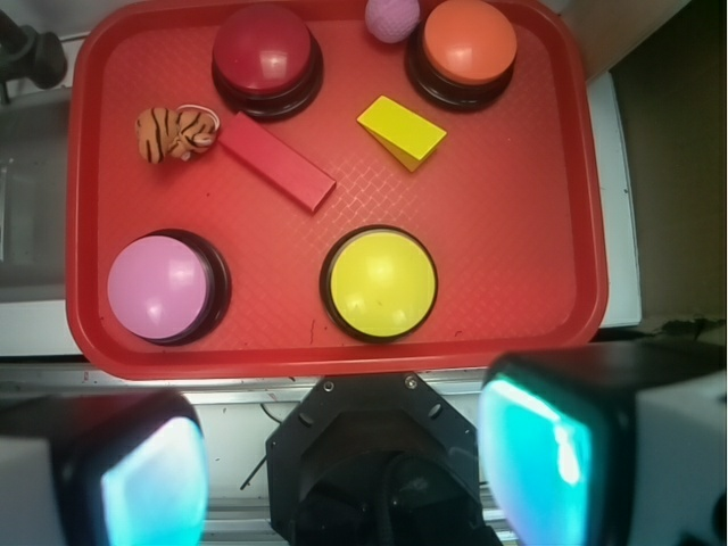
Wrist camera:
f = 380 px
Prompt: What's the 3D distance the surface at x=178, y=148 to the surface at x=424, y=58? Give it in mm.
Response: 192

Prompt: How much distance separates the camera from the red button at x=266, y=48? Give it in mm.
Response: 257

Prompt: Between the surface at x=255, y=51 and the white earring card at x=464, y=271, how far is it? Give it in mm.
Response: No white earring card in view.

Prompt: Where in the image do you see a yellow wedge, and how far from the camera (in mm)?
Response: x=402, y=131, 277 millimetres

Prompt: Can you measure the surface at x=259, y=88 to the block at x=275, y=162? Give it in mm.
Response: 52

